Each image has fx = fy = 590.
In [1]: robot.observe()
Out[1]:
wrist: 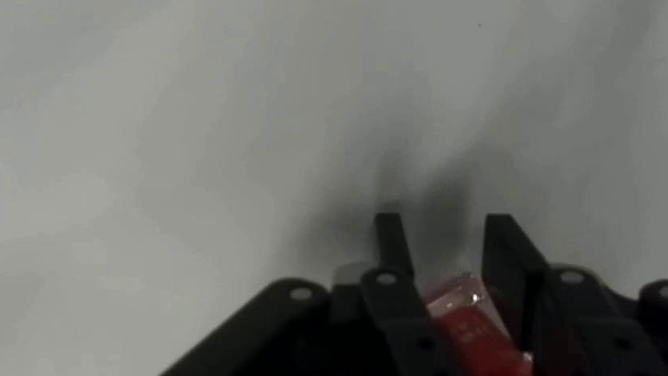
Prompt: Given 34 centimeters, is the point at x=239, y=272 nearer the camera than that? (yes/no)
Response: Yes

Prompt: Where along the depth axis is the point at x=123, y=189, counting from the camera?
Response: 17.4 centimeters

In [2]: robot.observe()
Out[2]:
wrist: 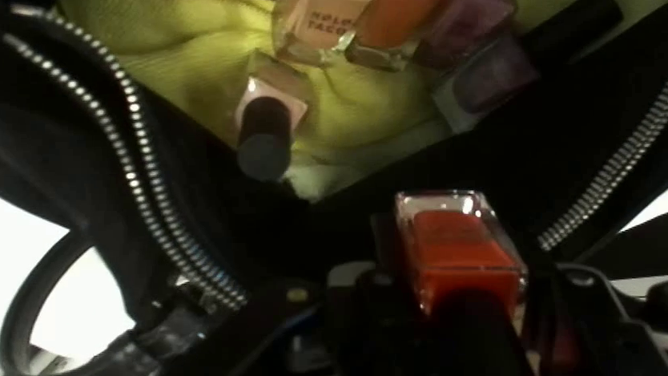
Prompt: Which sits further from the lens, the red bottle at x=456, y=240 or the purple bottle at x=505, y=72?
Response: The purple bottle

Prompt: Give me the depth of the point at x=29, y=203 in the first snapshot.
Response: 17.3 centimeters

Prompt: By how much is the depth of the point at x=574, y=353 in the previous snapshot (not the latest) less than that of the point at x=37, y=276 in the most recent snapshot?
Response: 14.7 centimeters

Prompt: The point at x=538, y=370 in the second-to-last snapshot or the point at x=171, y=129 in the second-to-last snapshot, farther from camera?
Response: The point at x=171, y=129 in the second-to-last snapshot

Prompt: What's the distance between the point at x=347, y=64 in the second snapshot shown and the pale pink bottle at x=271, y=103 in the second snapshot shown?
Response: 4.4 centimeters

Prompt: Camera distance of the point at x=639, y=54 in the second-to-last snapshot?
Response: 17.2 centimeters

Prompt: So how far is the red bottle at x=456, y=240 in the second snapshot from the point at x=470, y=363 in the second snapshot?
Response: 3.7 centimeters

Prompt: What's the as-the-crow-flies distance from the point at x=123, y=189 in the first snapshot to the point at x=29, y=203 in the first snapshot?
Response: 2.8 centimeters

